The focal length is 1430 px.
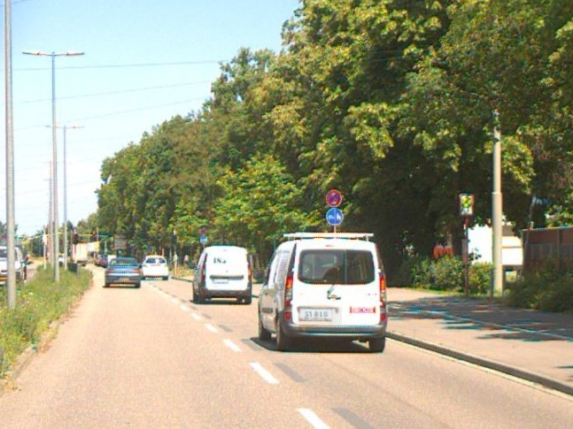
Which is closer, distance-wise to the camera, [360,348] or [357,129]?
[360,348]

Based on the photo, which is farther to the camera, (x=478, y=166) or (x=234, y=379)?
(x=478, y=166)

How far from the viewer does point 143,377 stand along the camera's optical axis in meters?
17.7

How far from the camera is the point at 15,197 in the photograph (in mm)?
27051

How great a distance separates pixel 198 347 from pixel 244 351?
1.44 metres

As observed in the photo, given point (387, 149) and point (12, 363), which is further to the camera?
point (387, 149)

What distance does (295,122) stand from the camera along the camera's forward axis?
79.8 metres

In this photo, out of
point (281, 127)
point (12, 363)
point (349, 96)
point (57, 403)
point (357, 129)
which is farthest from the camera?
point (281, 127)

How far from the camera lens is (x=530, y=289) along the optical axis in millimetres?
36846

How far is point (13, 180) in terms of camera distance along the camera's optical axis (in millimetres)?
26998

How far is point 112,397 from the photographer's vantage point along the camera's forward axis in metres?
15.3

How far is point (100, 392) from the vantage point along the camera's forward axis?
1582 centimetres

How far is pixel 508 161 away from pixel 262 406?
40.9 metres

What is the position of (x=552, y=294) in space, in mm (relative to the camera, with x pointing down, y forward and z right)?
(1818, 34561, 6310)

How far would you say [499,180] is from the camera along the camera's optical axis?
54.1m

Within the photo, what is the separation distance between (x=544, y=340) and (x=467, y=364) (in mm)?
3286

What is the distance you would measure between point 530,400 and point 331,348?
8160mm

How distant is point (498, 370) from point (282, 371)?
2.90 meters

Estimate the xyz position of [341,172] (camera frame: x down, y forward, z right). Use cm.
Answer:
(-159, 5767, 216)

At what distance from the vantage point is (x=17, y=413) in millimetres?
13662

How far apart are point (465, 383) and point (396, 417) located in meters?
3.85

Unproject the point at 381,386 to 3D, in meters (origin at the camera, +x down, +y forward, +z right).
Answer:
(1.92, 16.70, 1.09)

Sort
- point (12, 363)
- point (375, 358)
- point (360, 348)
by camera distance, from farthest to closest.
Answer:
point (360, 348), point (375, 358), point (12, 363)
